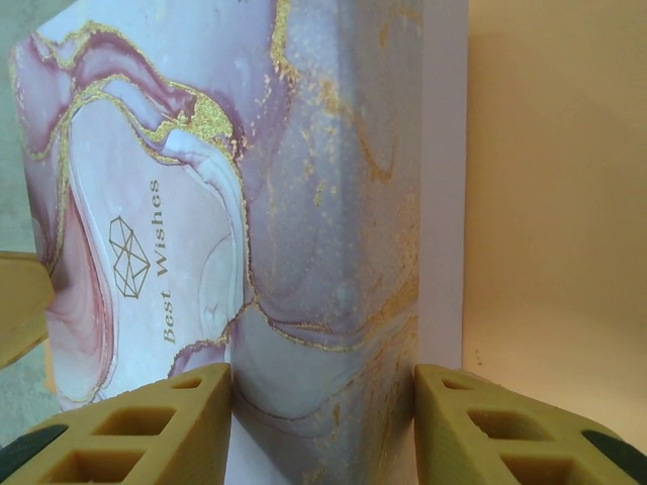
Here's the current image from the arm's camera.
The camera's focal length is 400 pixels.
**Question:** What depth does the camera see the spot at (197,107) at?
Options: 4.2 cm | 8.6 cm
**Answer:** 8.6 cm

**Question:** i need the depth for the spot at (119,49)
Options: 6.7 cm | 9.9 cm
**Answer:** 9.9 cm

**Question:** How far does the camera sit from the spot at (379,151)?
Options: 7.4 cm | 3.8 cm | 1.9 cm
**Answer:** 7.4 cm

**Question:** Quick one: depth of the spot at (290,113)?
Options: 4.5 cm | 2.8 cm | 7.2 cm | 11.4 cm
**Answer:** 7.2 cm

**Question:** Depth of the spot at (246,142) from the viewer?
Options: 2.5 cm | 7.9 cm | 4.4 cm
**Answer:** 7.9 cm

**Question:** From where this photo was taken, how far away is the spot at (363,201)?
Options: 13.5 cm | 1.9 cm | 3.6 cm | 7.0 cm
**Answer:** 7.0 cm

